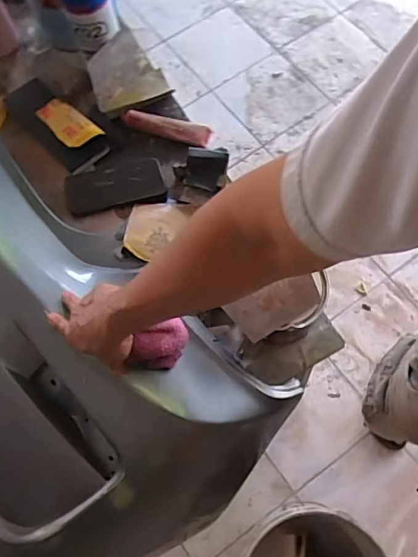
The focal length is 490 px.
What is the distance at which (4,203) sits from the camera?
0.802 m

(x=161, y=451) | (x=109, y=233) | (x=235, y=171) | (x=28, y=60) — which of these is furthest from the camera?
(x=235, y=171)

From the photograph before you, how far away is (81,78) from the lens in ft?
3.222

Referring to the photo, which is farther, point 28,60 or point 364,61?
point 364,61

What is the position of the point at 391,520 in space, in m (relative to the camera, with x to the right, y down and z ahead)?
(0.455, 0.602, 1.161)

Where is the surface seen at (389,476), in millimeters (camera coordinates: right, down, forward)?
(463, 510, 1204)

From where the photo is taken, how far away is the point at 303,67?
175.4cm

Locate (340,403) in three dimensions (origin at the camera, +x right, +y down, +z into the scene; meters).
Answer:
(0.358, 0.343, 1.292)

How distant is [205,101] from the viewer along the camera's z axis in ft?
5.603

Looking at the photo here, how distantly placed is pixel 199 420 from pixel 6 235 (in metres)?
0.391

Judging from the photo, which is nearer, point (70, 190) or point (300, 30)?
point (70, 190)

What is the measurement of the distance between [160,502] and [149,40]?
5.395 ft

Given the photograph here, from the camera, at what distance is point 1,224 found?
0.744 metres

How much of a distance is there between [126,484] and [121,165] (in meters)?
0.538

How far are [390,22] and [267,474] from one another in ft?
5.342

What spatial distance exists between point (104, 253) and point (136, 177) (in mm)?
165

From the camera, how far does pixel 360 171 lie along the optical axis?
24.0cm

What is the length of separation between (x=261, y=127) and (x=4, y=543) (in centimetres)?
141.1

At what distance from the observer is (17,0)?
3.485ft

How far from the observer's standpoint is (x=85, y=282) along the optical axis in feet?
2.444

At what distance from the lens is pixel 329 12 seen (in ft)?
6.091

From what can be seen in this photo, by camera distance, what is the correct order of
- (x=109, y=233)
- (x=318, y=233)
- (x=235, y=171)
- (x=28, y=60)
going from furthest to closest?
(x=235, y=171) > (x=28, y=60) > (x=109, y=233) > (x=318, y=233)

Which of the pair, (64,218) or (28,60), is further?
(28,60)
